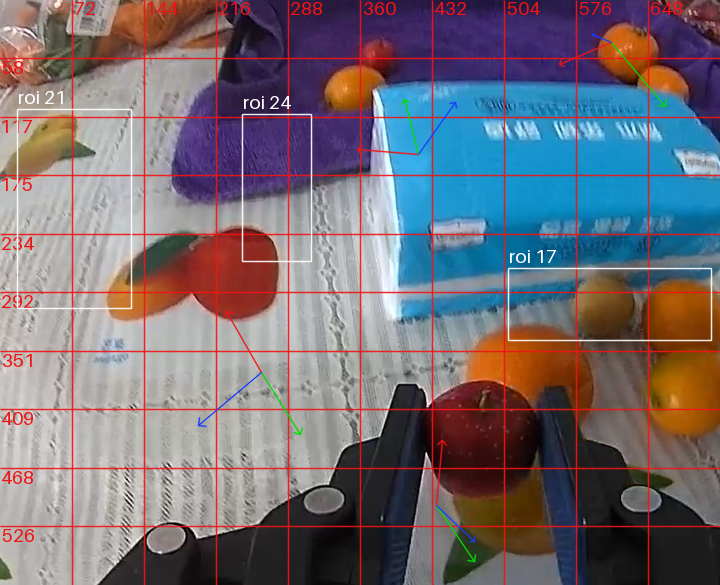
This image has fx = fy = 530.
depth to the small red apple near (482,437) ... 96mm
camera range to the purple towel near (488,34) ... 349mm
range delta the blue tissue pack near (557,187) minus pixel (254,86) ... -108mm
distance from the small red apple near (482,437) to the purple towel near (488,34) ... 341mm
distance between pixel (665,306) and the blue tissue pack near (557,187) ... 66mm
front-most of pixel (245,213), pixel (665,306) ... Pixel (665,306)
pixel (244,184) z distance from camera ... 244mm
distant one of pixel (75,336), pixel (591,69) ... Pixel (591,69)
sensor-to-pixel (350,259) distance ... 226mm
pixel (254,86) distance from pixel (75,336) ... 162mm
